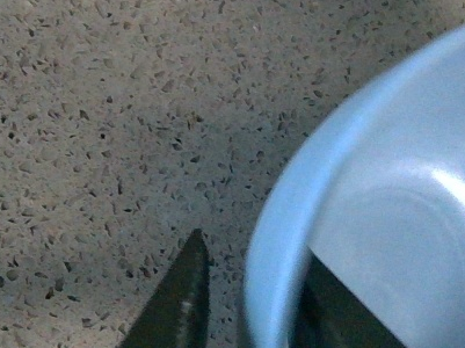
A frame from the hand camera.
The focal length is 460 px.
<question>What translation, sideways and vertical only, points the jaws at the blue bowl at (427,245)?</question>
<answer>59 mm to the right; 22 mm down</answer>
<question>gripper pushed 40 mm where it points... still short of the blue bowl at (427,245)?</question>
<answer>nope</answer>
